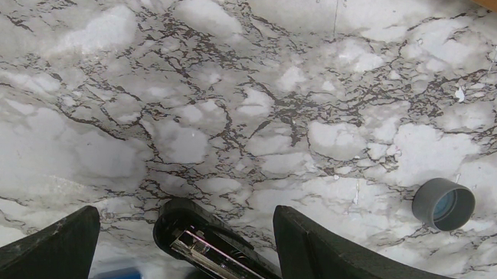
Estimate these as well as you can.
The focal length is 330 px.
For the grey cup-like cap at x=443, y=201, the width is four centimetres.
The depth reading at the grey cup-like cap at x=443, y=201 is twenty-two centimetres.
